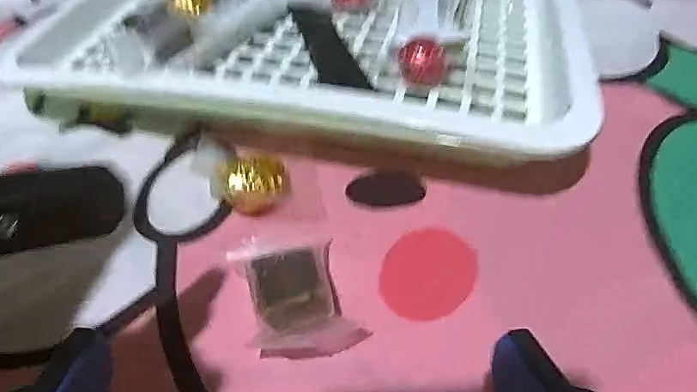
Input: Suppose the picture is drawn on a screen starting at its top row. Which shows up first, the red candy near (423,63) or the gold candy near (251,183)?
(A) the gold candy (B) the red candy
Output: (B)
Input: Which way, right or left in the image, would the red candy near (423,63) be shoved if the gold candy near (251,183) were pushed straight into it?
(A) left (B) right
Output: (B)
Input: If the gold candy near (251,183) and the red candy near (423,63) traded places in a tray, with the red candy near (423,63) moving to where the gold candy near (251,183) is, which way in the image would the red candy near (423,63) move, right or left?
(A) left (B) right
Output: (A)
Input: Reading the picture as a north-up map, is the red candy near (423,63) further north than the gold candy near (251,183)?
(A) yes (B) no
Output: (A)
